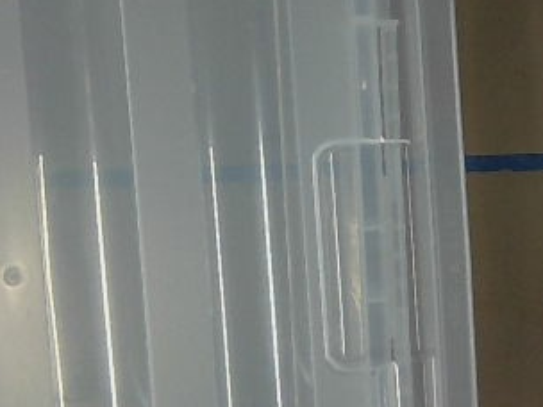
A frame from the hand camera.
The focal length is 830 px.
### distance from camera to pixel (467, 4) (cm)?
46.7 centimeters

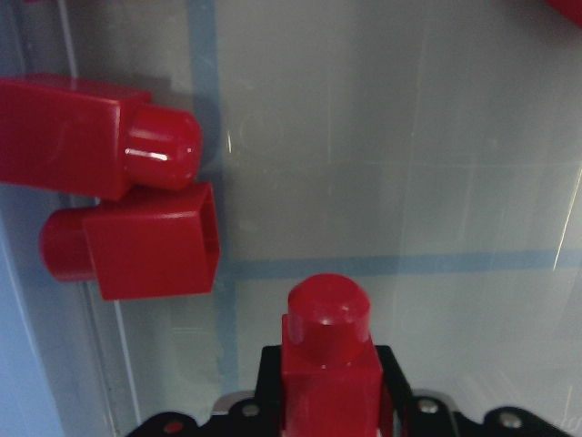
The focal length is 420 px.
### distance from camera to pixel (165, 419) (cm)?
10.6 centimeters

